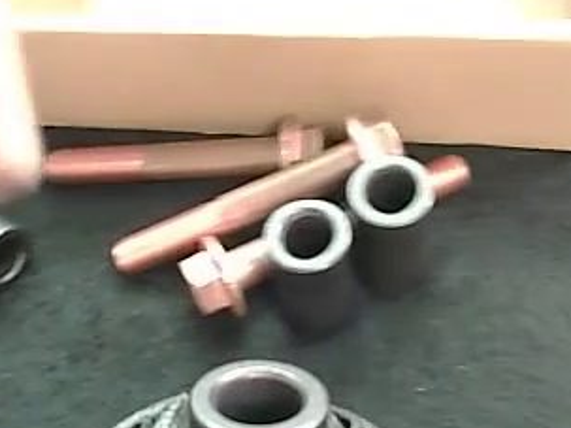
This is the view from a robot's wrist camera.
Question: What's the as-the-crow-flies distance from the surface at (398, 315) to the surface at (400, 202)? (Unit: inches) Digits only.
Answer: 1.1

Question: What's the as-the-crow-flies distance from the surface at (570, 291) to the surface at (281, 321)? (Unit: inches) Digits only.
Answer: 2.8

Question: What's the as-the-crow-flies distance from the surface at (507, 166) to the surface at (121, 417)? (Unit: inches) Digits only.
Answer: 4.7

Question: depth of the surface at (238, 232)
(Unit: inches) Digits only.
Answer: 8.7

